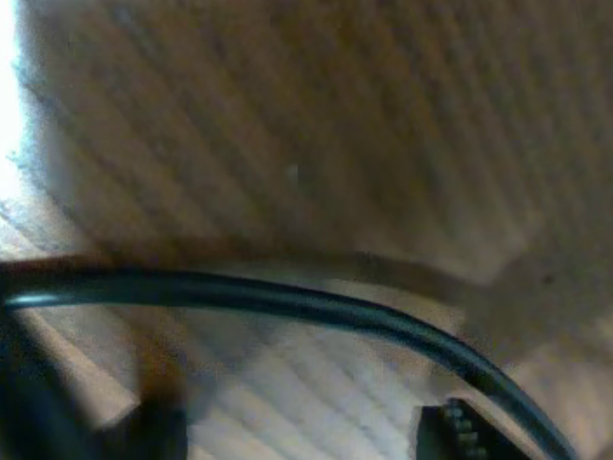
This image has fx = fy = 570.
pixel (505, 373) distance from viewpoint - 10.2 centimeters
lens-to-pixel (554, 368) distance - 10.4 centimeters
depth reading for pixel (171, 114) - 6.2 centimeters
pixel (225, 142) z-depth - 6.5 centimeters
